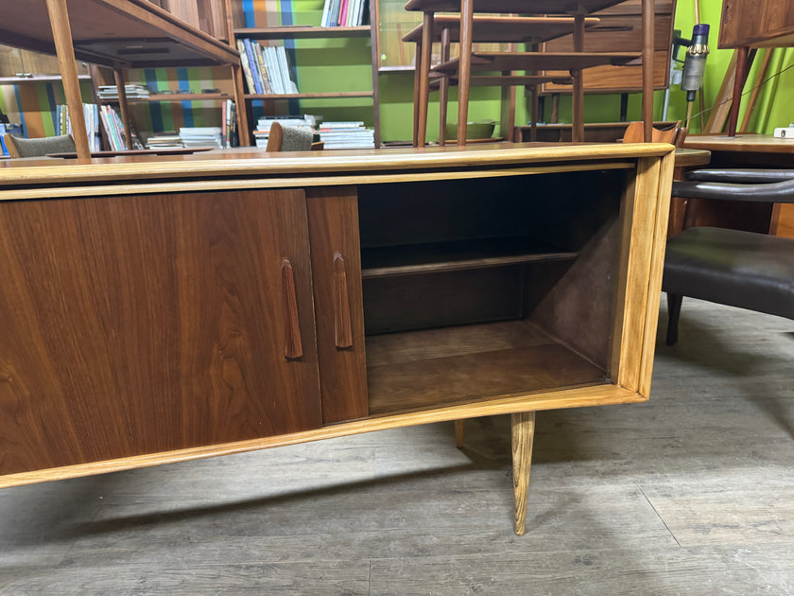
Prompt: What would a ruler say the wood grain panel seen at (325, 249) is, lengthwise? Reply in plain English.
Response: around 1.4 ft

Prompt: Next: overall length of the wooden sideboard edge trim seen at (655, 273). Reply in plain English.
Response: I'd say 1.6 ft.

